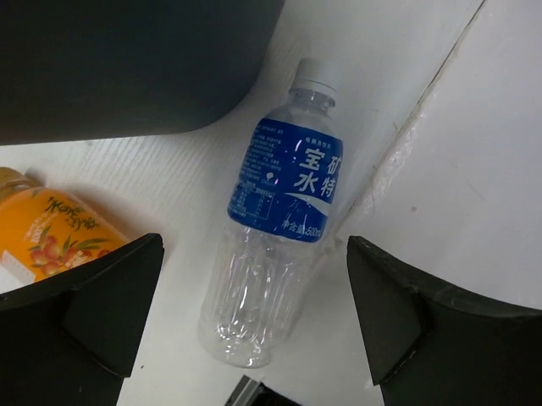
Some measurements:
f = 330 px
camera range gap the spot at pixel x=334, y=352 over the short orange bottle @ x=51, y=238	3.4 inches.
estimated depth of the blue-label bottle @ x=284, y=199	7.9 inches.
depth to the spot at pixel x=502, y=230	10.6 inches.
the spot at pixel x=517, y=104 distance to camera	10.0 inches.
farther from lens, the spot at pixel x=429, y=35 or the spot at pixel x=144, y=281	The spot at pixel x=429, y=35.
